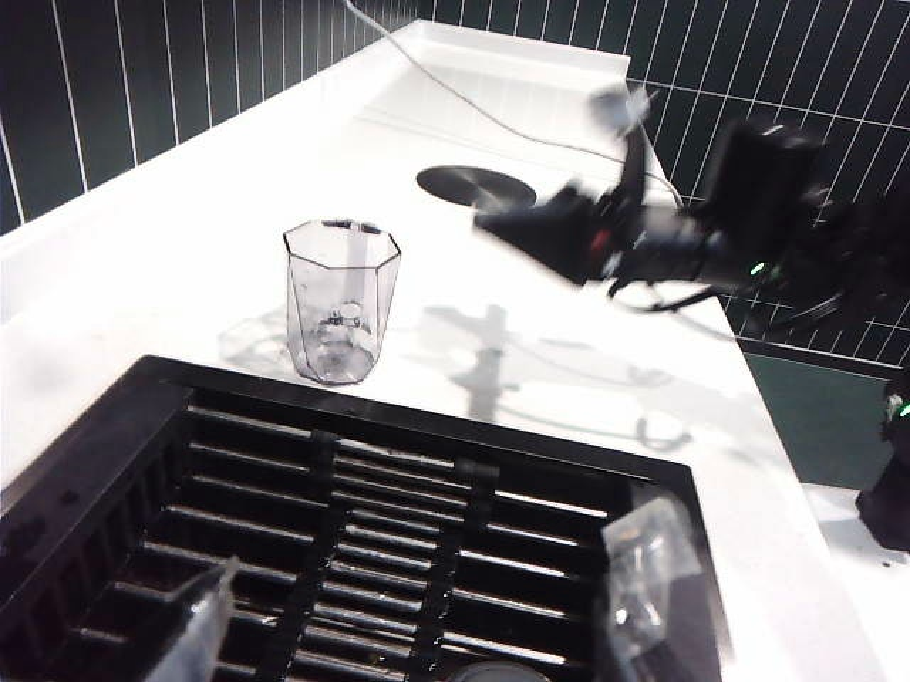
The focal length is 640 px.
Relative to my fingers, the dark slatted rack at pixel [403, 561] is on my left.
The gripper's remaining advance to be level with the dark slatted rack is 0.240 m.
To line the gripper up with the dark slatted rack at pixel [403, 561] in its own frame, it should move 0.036 m to the left and 0.256 m down.
